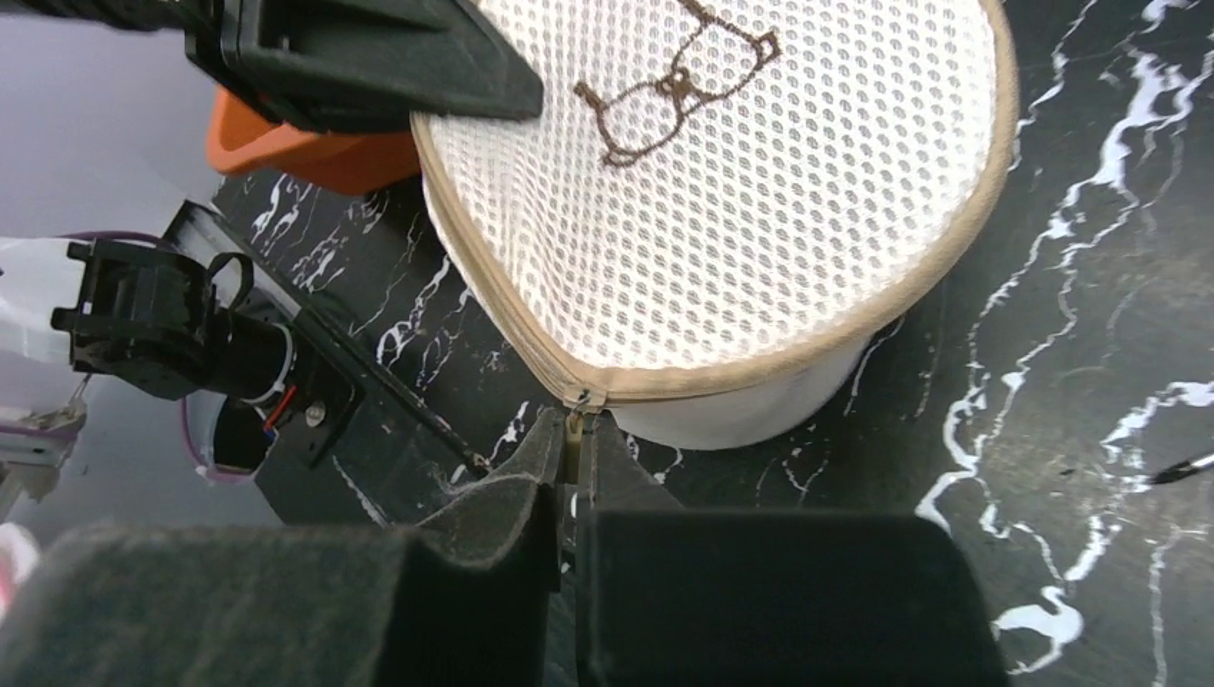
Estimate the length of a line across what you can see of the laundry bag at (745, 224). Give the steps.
Real size ~ 13.5 cm
Opposite edges: (434, 224), (982, 224)
Size in pixels = 982 - 434 = 548 px
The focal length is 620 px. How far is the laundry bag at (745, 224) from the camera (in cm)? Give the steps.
Depth = focal length * real size / size in pixels = 620 * 13.5 / 548 = 15.3 cm
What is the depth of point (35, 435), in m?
0.64
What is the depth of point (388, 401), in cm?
43.3
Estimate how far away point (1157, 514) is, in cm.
21.9
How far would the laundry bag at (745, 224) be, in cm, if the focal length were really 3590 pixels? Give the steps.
Depth = focal length * real size / size in pixels = 3590 * 13.5 / 548 = 88.4 cm
